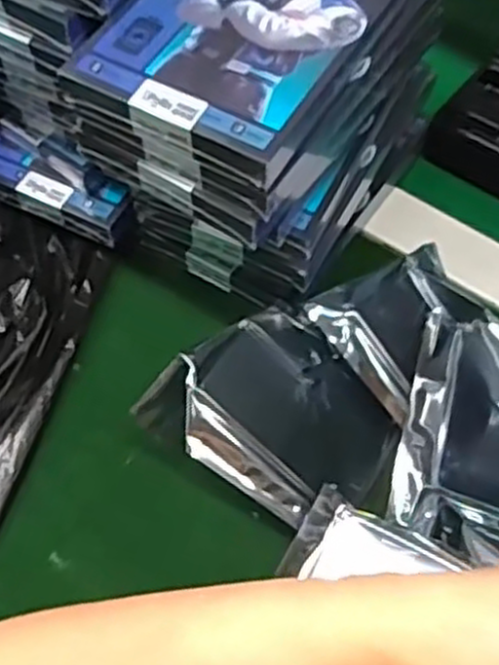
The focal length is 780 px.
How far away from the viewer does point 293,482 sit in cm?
33.7

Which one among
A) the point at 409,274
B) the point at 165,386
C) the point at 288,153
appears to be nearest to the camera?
the point at 288,153

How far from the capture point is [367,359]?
35.9 centimetres

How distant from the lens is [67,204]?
429 mm

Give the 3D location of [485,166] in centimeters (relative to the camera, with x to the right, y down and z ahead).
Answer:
(14.0, -9.8, 47.0)

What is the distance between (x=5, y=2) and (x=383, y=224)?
0.22m

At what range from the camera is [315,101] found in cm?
32.0

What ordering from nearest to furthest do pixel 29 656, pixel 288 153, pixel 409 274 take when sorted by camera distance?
1. pixel 29 656
2. pixel 288 153
3. pixel 409 274

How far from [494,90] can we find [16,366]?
331 mm

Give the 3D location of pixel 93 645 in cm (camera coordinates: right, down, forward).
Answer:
(-5.0, 10.0, 24.1)

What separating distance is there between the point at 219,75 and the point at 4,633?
22.6 centimetres

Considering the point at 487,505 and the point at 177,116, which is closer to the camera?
the point at 177,116

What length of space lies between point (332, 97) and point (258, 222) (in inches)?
2.35

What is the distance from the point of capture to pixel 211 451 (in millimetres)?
337

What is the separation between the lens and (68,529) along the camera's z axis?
13.96 inches

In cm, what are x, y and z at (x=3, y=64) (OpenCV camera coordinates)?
(-11.5, -12.5, 38.7)

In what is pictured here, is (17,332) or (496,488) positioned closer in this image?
(496,488)

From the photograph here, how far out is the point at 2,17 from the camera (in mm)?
365

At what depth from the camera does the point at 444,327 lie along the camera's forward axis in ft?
1.22

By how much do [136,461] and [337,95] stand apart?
0.622ft

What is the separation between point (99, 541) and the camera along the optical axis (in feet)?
1.16

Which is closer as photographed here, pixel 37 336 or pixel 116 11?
pixel 116 11
